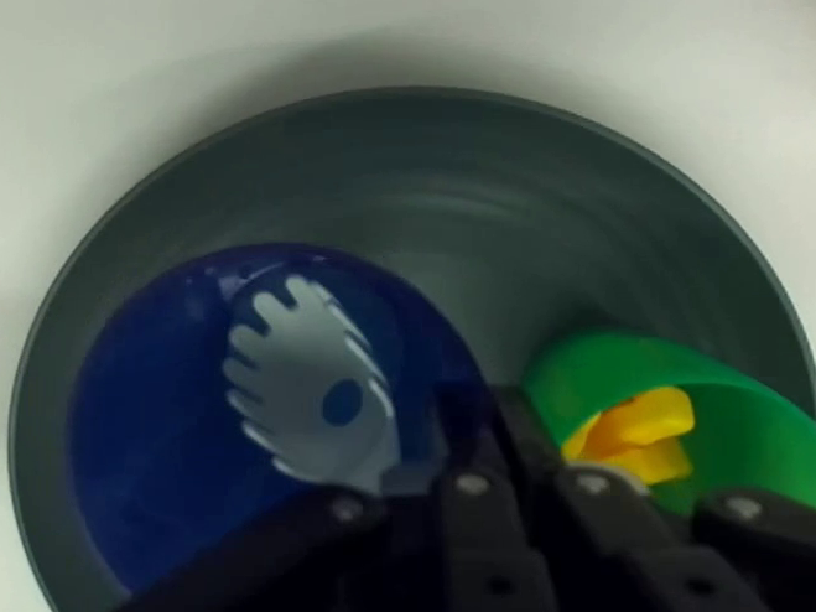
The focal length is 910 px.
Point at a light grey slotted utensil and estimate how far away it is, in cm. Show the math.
Location: (303, 388)
Endpoints: (242, 427), (375, 361)
Span in the image = √((375 − 242)² + (427 − 361)²) = 148 px
True span ≈ 3.0 cm
Distance = focal length × true span ÷ span in the image = 910 × 3.0 ÷ 148 = 18.4 cm
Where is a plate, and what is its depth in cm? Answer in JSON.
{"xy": [478, 160], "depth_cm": 27.1}
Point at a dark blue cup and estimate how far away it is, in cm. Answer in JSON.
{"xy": [167, 425], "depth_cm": 17.9}
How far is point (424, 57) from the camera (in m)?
0.274
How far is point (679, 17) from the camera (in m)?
0.266
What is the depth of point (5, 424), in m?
0.327
